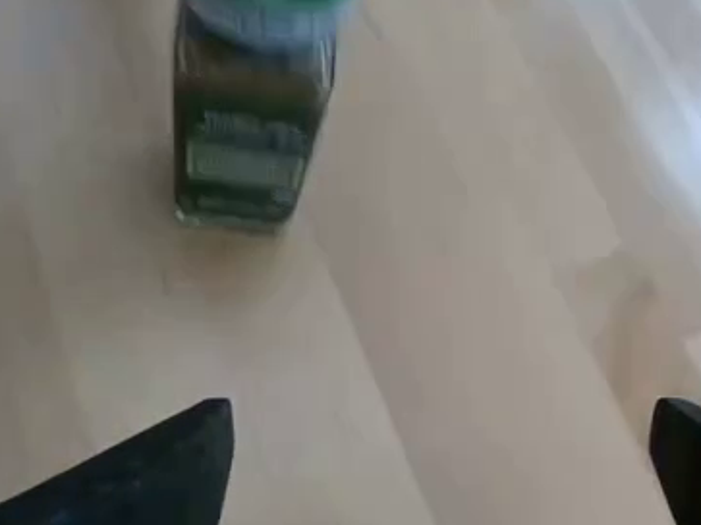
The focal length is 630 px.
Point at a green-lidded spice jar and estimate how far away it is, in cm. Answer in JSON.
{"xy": [259, 24], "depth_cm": 14.5}
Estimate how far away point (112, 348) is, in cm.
20.4
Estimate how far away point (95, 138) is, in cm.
22.9
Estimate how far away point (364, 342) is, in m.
0.231
